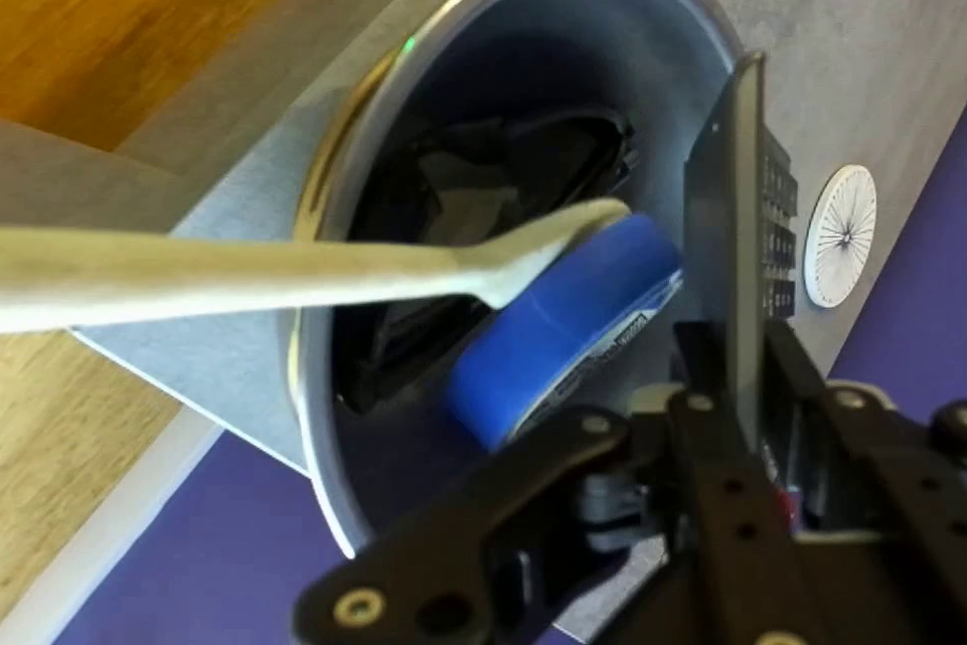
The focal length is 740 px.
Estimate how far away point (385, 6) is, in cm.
22.7
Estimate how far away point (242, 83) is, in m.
0.24
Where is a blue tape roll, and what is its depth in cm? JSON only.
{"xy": [572, 323], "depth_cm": 20.7}
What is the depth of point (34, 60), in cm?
75.8
